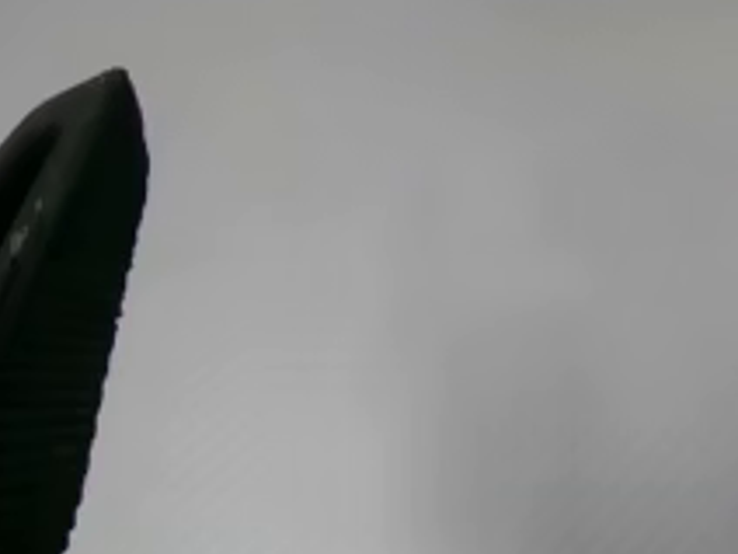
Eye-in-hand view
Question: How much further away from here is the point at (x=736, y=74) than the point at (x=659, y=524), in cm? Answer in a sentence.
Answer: It's 9.1 centimeters deeper.

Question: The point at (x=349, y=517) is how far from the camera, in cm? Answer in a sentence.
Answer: I'd estimate 27.8 centimeters.

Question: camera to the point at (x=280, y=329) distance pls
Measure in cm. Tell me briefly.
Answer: About 31.2 centimeters from the camera.

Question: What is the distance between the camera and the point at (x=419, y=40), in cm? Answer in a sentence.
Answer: That's 38.0 centimeters.

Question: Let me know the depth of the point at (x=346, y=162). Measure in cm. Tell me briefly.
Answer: Maybe 34.8 centimeters.

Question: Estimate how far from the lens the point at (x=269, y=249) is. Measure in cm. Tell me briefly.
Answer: About 32.9 centimeters.

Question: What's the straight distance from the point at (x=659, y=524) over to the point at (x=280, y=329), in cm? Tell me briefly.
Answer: roughly 11.1 centimeters

